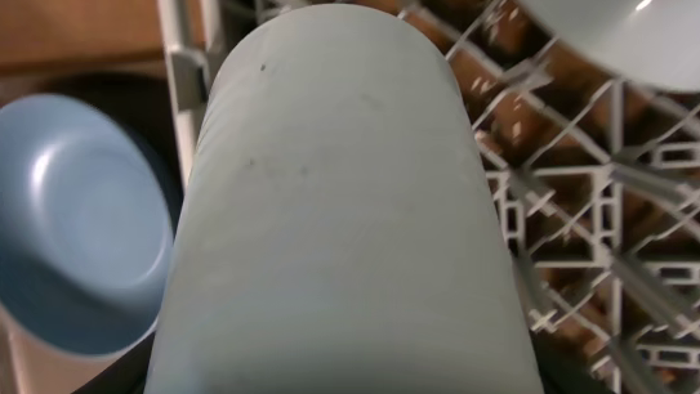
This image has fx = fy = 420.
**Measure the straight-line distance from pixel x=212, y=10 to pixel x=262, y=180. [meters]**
0.195

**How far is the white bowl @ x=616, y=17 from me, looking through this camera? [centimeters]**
14.0

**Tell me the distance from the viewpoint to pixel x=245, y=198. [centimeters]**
6.8

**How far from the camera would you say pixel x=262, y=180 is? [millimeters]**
69

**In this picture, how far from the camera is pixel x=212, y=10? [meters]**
0.225

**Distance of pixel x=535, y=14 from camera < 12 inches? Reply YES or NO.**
YES

